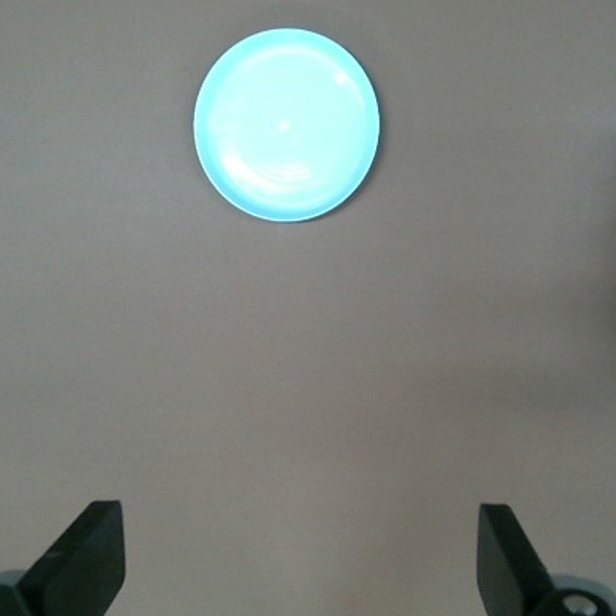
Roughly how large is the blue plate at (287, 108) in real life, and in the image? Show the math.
Real span ≈ 18.6 cm
Opposite edges: (286, 30), (286, 221)
Span in the image = 221 − 30 = 191 px
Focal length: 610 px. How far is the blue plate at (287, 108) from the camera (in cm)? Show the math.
Depth = focal length × real span / span in the image = 610 × 18.6 / 191 = 59.4 cm
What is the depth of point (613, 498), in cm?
64.1
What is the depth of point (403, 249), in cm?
62.2
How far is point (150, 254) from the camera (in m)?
0.644
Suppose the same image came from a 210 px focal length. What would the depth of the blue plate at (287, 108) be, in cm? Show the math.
Depth = focal length × real span / span in the image = 210 × 18.6 / 191 = 20.5 cm
